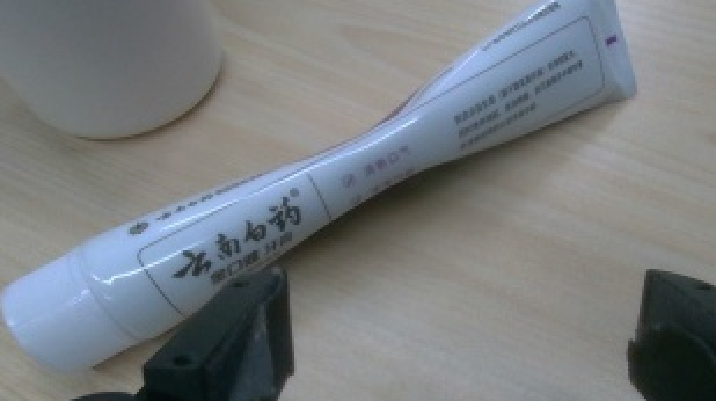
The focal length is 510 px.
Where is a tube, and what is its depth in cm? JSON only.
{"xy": [367, 161], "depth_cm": 13.1}
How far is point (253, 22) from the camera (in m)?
0.213
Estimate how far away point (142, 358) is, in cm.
13.4
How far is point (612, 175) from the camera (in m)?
0.164
